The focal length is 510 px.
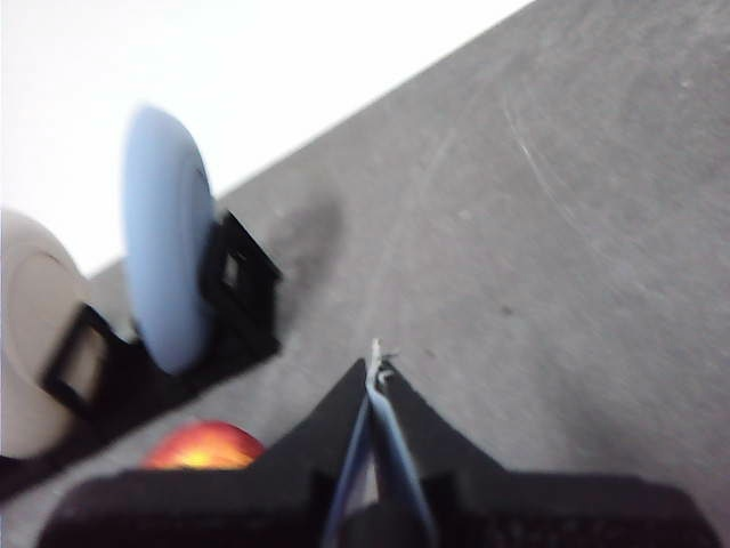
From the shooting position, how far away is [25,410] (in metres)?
0.370

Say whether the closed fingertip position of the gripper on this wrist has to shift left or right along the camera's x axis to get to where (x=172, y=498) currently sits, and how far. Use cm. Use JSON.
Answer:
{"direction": "left", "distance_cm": 2.1}

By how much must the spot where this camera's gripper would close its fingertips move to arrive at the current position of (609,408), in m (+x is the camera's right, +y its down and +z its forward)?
(0.105, 0.035, 0.097)

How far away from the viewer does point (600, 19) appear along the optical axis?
21.70 inches

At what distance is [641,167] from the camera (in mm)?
339

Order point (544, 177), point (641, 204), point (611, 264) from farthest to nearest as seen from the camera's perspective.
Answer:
point (544, 177) > point (641, 204) > point (611, 264)

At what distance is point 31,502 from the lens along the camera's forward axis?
0.414 m

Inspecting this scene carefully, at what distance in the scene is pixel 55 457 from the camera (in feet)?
1.364

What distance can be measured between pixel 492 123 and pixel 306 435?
1.516ft

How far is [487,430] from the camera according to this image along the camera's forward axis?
254 millimetres

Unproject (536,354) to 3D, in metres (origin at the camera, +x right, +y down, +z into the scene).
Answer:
(0.086, 0.043, 0.272)

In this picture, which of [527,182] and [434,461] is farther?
[527,182]

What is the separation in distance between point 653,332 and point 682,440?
0.056 m

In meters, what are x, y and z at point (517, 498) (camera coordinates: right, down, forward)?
(0.015, 0.024, 0.055)

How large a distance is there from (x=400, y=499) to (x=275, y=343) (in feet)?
1.046

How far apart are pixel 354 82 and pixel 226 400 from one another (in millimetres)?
512

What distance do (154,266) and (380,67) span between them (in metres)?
0.522

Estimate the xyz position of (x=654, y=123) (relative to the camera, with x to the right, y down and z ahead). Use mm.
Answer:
(199, -106, 368)

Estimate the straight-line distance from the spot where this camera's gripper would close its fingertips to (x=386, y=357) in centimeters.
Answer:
19.5

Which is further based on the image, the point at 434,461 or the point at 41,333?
the point at 41,333

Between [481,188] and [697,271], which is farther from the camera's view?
[481,188]

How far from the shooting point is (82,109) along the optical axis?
27.53 inches

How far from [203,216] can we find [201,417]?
152mm

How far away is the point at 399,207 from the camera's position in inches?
18.46

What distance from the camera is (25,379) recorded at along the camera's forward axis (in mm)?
375

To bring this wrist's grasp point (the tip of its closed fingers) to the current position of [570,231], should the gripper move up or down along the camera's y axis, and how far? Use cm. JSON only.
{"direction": "up", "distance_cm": 5.2}

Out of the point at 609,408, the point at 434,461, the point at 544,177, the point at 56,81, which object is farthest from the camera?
the point at 56,81
